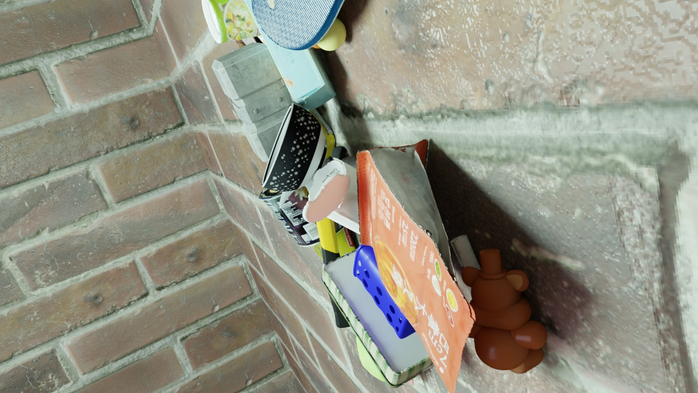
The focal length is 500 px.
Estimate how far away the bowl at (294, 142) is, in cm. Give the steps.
Edges: (309, 110), (279, 192)
True size ≈ 11.9 cm
Size in the image = √((309 − 279)² + (192 − 110)²) = 87 px
Distance from the camera = focal length × true size ÷ size in the image = 500 × 11.9 ÷ 87 = 68.4 cm
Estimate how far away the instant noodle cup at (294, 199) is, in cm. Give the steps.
Edges: (266, 205), (349, 165)
True size ≈ 15.7 cm
Size in the image = √((349 − 266)² + (205 − 165)²) = 92 px
Distance from the camera = focal length × true size ÷ size in the image = 500 × 15.7 ÷ 92 = 85.3 cm
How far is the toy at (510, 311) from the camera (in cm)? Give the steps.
Edges: (481, 250), (522, 373)
True size ≈ 13.1 cm
Size in the image = √((522 − 481)² + (373 − 250)²) = 130 px
Distance from the camera = focal length × true size ÷ size in the image = 500 × 13.1 ÷ 130 = 50.4 cm
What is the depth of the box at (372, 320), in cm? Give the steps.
Edges: (336, 259), (415, 377)
True size ≈ 20.5 cm
Size in the image = √((415 − 336)² + (377 − 259)²) = 142 px
Distance from the camera = focal length × true size ÷ size in the image = 500 × 20.5 ÷ 142 = 72.2 cm
